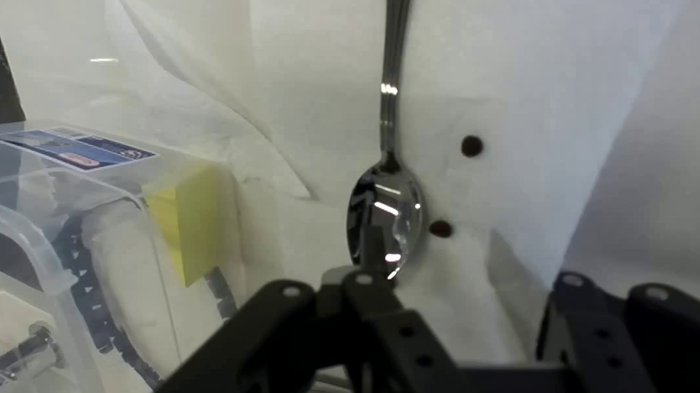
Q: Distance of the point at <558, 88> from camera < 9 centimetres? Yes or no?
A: No.
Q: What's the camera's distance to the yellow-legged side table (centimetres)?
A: No yellow-legged side table in view.
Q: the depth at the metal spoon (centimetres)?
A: 20.3
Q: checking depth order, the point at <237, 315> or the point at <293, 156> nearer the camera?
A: point at <237, 315>
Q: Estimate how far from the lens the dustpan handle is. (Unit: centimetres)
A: Not visible.
